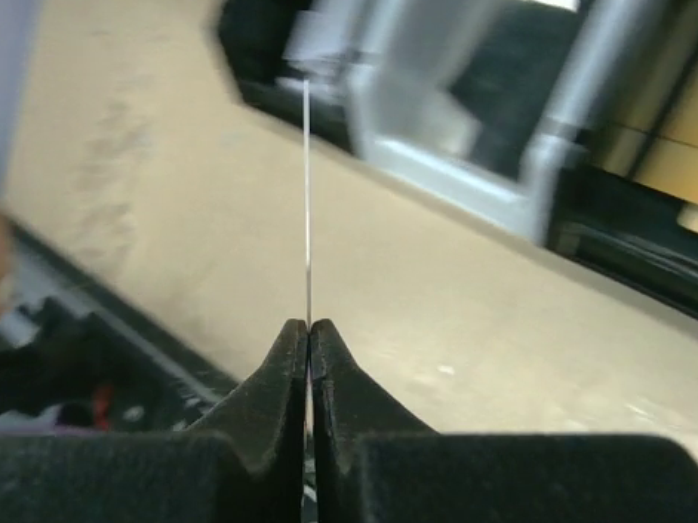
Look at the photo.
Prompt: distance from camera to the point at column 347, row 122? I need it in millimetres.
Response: 361 millimetres

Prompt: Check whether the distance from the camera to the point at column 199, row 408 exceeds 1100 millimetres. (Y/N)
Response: N

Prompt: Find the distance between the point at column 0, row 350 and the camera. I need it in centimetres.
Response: 46.1 centimetres

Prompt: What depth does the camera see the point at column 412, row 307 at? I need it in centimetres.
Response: 39.3 centimetres

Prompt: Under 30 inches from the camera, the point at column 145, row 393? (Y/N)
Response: Y

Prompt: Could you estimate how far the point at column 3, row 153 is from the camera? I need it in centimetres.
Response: 67.3 centimetres

